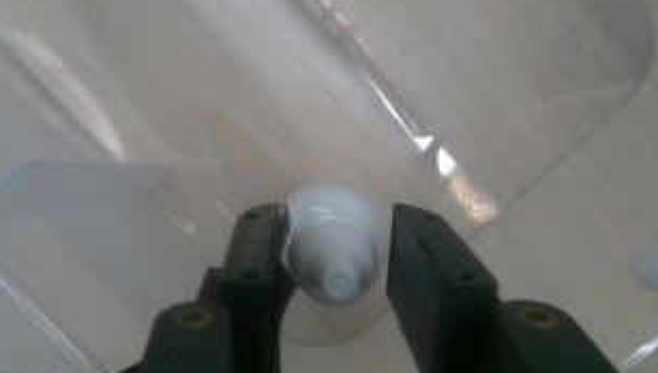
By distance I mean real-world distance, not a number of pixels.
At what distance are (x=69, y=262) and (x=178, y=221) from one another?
0.045m

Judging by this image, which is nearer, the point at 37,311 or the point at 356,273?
the point at 356,273

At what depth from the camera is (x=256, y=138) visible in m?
0.170

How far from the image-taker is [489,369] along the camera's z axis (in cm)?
7.4

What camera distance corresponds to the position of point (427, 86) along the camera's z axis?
0.173 meters

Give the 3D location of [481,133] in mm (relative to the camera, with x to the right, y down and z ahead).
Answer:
(55, -19, 176)

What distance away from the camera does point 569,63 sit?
0.177 metres

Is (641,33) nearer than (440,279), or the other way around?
(440,279)

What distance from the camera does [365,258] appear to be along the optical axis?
0.305 ft

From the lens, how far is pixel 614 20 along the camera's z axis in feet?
0.581

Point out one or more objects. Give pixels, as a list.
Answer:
- small white knob (329, 243)

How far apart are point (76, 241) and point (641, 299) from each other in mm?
217

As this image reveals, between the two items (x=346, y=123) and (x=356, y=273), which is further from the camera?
(x=346, y=123)

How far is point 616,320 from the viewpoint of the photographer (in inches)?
7.31

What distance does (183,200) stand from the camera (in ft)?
0.554

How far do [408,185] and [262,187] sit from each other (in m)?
0.054

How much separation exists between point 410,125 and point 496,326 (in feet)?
0.362

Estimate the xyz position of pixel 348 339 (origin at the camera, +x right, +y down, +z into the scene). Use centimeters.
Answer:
(0.7, 5.9, 17.7)
